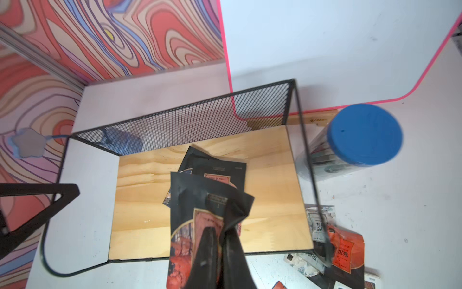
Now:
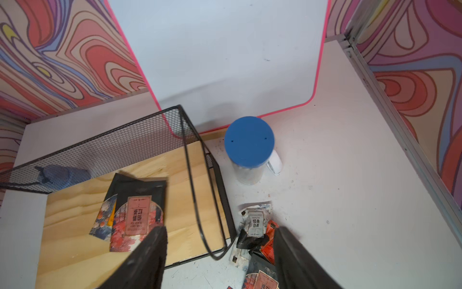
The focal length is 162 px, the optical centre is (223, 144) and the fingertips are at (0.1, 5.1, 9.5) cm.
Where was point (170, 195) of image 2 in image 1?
[249, 179]
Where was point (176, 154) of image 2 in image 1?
[256, 136]
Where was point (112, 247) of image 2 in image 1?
[187, 221]
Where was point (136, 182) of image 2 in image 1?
[211, 160]
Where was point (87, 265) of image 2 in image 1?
[161, 233]
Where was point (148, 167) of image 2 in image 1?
[224, 146]
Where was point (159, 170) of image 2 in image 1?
[237, 150]
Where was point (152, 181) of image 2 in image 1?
[230, 161]
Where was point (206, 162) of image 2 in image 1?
[291, 150]
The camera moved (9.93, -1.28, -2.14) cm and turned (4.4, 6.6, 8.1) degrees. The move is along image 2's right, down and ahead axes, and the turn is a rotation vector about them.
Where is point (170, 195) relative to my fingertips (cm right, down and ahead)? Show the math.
Same point in image 1: (249, 179)
Lens distortion: small
With the camera's turn undone = (249, 179) rotated by (-4.4, -6.6, -8.1) degrees = (236, 189)
Disparity in x = 236 - 170 = 66 px
Pixels from centre = 236 - 223 = 13 px
Depth = (focal length * move right - pixels from centre * move ahead) / disparity = (162 * 9.93 - 13 * (-2.14)) / 66 = (1608.66 - (-27.82)) / 66 = 1636.48 / 66 = 24.8 cm
Right of the camera ~ -8.2 cm
Down from the camera ~ 7.2 cm
Offset = (right, down, depth) - fingertips = (-8.2, 7.2, 24.8) - (0.1, 5.1, 9.5) = (-8.3, 2.1, 15.3) cm
Between the fingers? no
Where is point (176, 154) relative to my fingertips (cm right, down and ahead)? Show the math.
Same point in image 1: (256, 136)
Lens distortion: small
With the camera's turn undone = (256, 136) rotated by (-4.4, -6.6, -8.1) degrees = (236, 145)
Disparity in x = 236 - 176 = 60 px
Pixels from centre = 236 - 223 = 13 px
Depth = (focal length * move right - pixels from centre * move ahead) / disparity = (162 * 9.93 - 13 * (-2.14)) / 60 = (1608.66 - (-27.82)) / 60 = 1636.48 / 60 = 27.3 cm
Right of the camera ~ -7.9 cm
Down from the camera ~ 1.5 cm
Offset = (right, down, depth) - fingertips = (-7.9, 1.5, 27.3) - (0.1, 5.1, 9.5) = (-8.0, -3.6, 17.8) cm
Between the fingers? no
